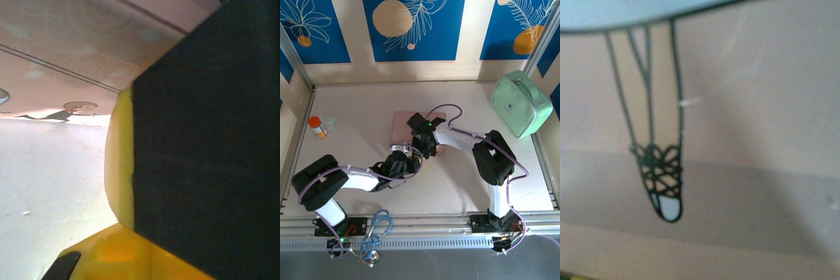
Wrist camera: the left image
The distance separating the box at pixel (48, 71) from the fingertips is 6.8 centimeters.
